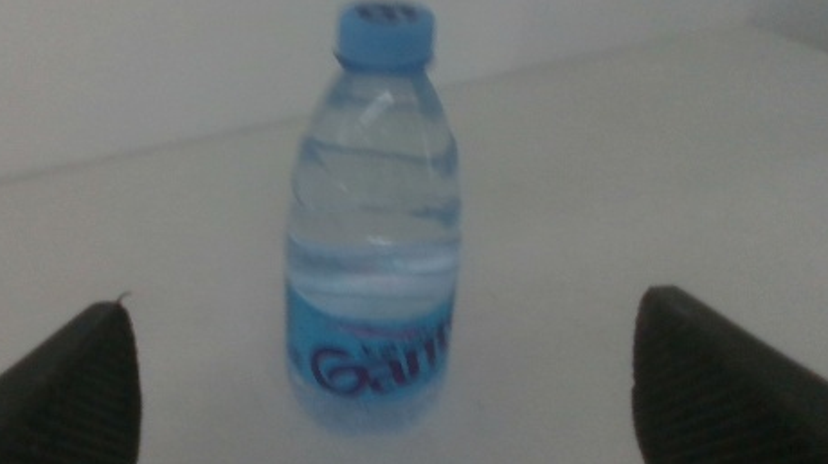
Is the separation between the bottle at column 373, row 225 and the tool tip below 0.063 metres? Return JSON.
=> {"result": false}
